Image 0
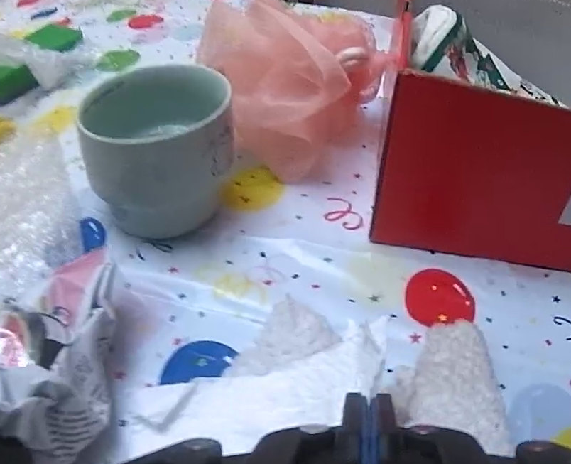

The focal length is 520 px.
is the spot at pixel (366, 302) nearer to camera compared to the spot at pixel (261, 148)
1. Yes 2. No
1. Yes
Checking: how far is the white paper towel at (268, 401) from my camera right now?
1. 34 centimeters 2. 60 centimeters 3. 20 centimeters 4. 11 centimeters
3. 20 centimeters
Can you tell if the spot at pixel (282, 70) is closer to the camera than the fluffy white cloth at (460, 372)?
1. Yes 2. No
2. No
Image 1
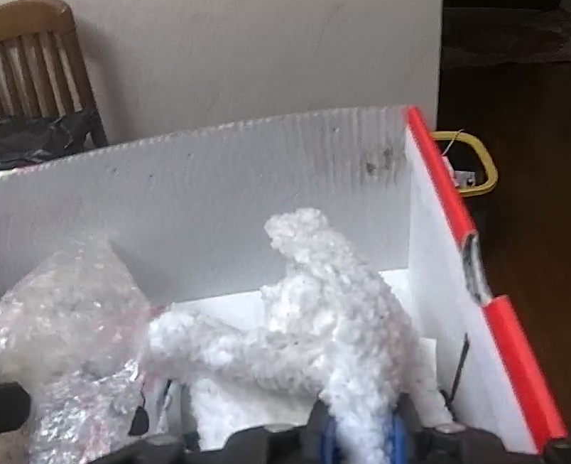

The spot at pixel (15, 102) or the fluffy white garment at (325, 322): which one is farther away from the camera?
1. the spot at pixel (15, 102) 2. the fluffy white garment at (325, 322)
1. the spot at pixel (15, 102)
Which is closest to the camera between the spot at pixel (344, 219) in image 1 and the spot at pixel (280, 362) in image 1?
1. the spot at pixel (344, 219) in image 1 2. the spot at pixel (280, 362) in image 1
2. the spot at pixel (280, 362) in image 1
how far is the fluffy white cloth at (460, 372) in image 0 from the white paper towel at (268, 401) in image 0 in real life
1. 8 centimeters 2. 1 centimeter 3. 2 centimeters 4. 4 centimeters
1. 8 centimeters
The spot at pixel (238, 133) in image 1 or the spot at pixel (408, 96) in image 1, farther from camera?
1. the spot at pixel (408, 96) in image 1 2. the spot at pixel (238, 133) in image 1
1. the spot at pixel (408, 96) in image 1
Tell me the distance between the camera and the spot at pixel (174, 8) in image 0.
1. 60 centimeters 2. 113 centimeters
1. 60 centimeters
